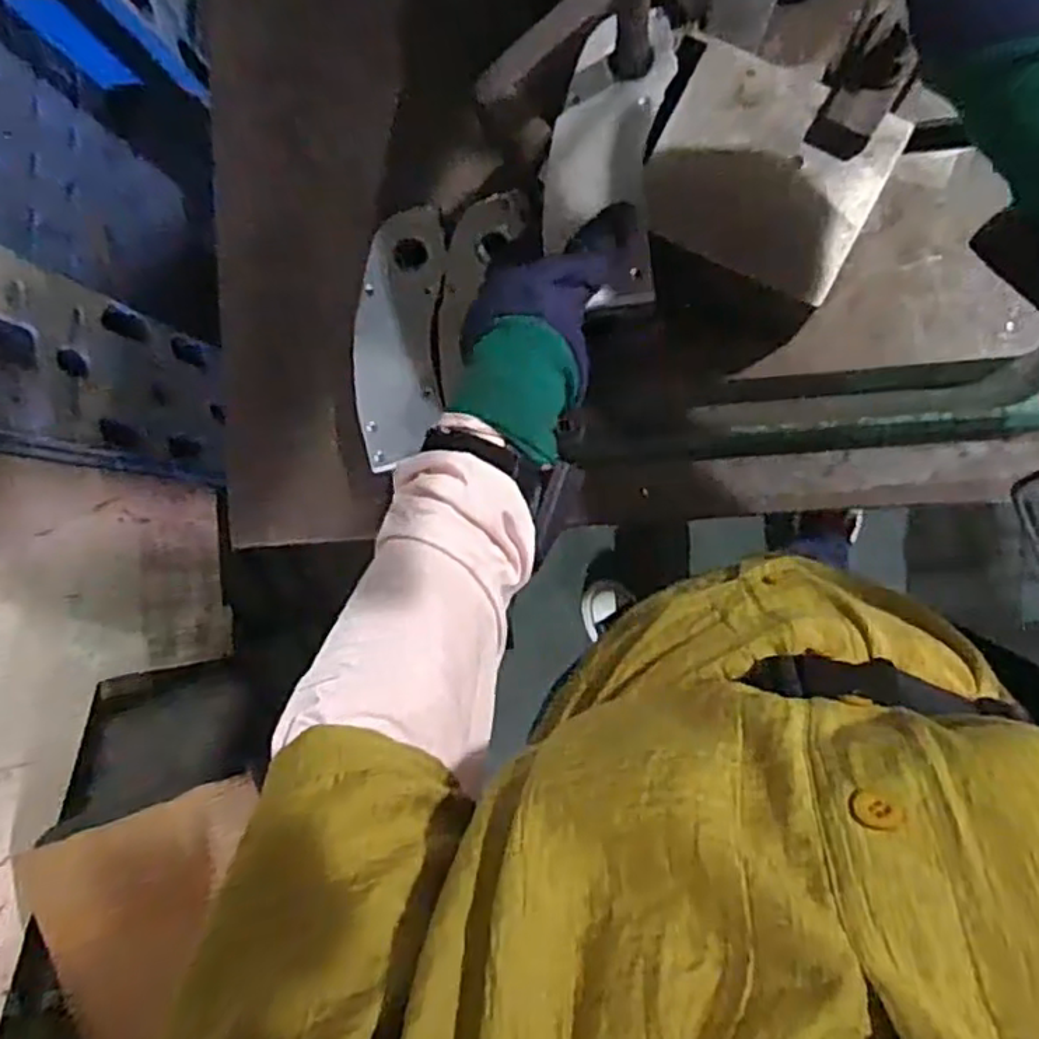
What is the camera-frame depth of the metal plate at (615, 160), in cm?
47.3
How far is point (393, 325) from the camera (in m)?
0.574
